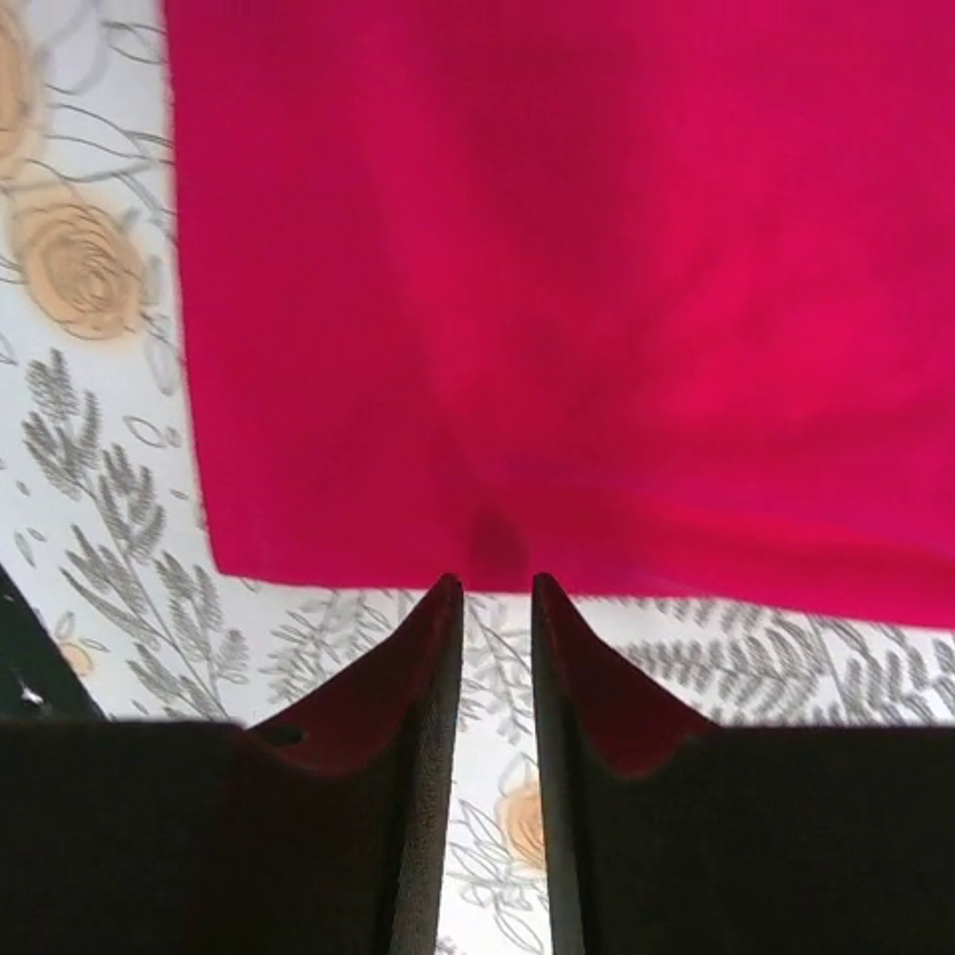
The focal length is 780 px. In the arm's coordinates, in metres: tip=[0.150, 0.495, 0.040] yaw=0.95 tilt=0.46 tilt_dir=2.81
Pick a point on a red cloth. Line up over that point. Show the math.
Red cloth: at (627, 297)
Going straight down, the gripper lands at: (507, 543)
Gap right in the image ≈ 0.022 m
Gap up in the image ≈ 0.052 m
Image right, in the arm's axes = (cos(yaw), sin(yaw)) = (cos(0.95), sin(0.95)) = (0.582, 0.813)
Image up, in the arm's axes = (-sin(yaw), cos(yaw)) = (-0.813, 0.582)
Move = gap right * image right + gap up * image up = 0.022 * (0.582, 0.813) + 0.052 * (-0.813, 0.582) = (-0.029, 0.048) m
Target = tip + move = (0.150, 0.495) + (-0.029, 0.048) = (0.121, 0.543) m
Length of the move = sqrt((-0.029)^2 + 0.048^2) = 0.056 m
Lined up already (within 0.02 m)? 0.056 >= 0.02, so no
